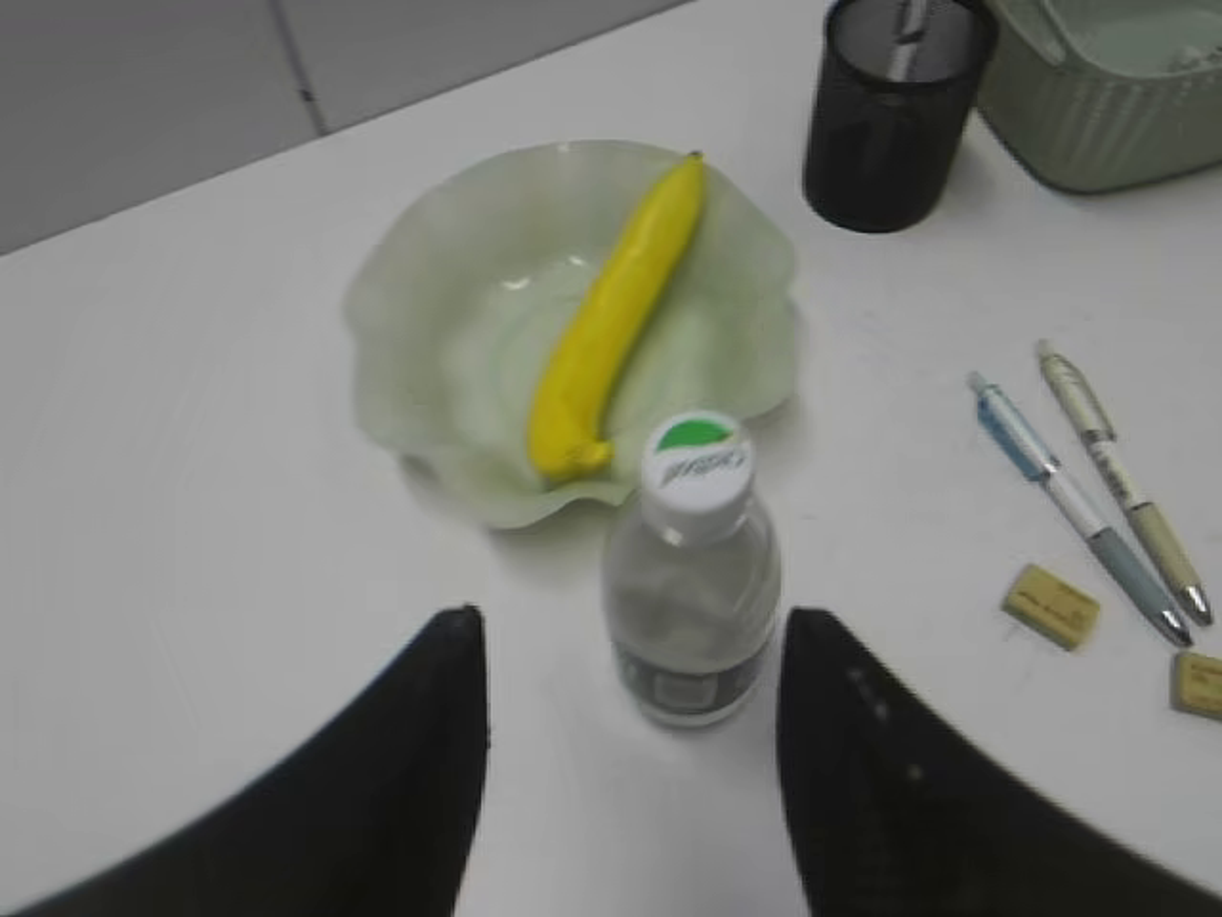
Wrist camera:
The bottle is staying where it is; to get the basket seen at [1100, 90] there, must it go farther from the camera or closer to it?
=> closer
To get the bottle over to the basket seen at [1100, 90], would it have to go right or left in the image?
=> right
Moving the eraser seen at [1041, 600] toward the bottle: is that a move to the left or to the right in this view?
=> left
In the image, to move the bottle to the basket seen at [1100, 90], is the direction down or up?
=> up
Judging by the image, which way, down or up, should the eraser go to reach the basket seen at [1100, 90]?
=> up
